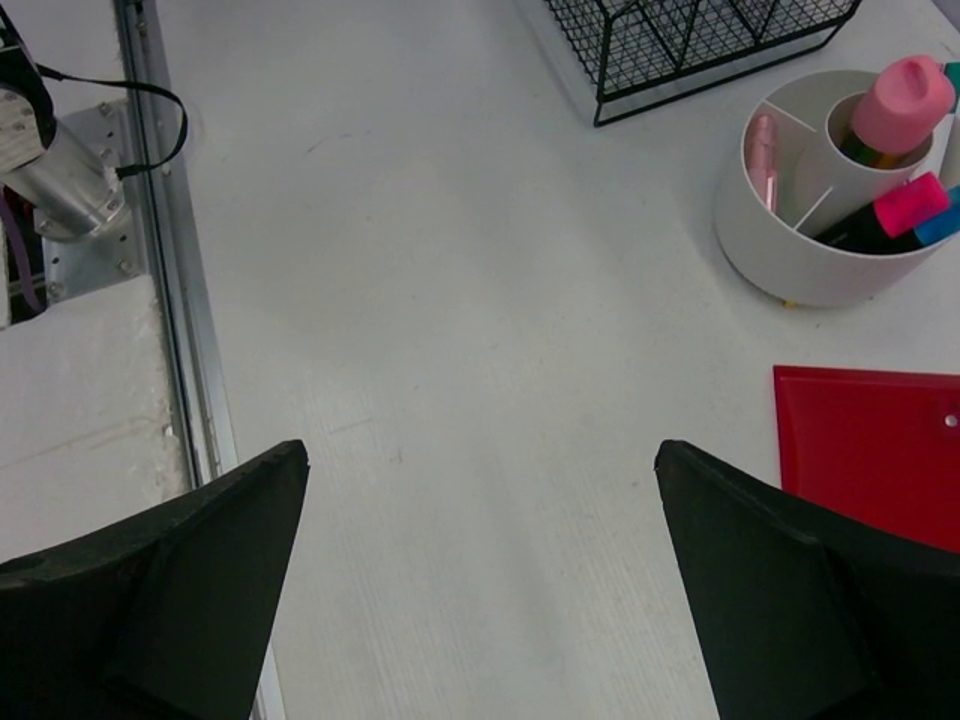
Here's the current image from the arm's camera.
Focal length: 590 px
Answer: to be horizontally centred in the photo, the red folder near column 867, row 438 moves left.
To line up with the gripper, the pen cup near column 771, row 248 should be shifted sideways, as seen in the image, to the left.
